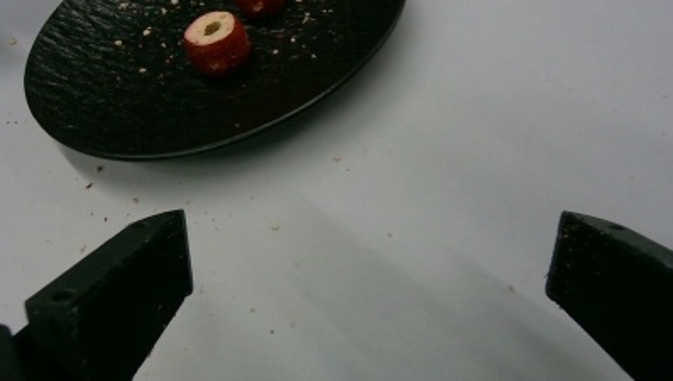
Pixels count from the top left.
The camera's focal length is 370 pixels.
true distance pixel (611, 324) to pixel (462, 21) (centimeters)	16.6
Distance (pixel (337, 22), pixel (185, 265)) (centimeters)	14.6
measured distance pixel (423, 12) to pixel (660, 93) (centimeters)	11.3
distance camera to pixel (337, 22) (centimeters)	18.4
